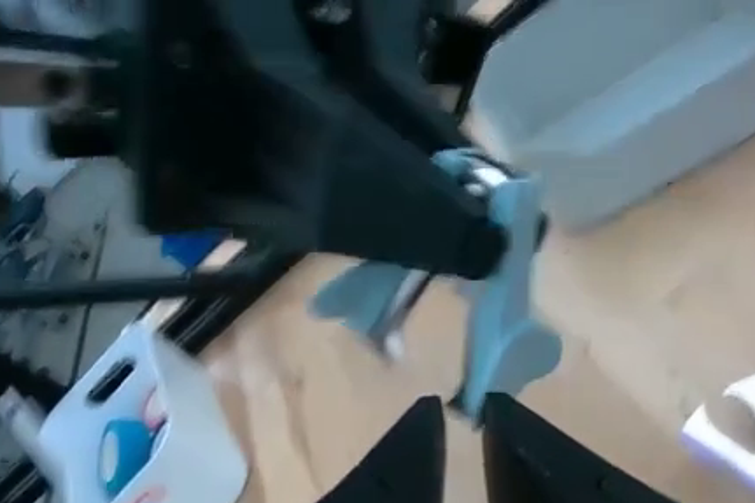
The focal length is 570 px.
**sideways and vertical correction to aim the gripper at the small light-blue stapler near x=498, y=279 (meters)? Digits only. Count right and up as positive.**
(+0.008, +0.024)

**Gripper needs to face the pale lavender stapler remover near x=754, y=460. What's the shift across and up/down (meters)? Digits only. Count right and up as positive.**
(+0.129, -0.076)

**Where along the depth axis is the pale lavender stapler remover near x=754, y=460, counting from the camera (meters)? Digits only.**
0.225

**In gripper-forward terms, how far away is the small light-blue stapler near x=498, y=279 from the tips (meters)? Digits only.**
0.011

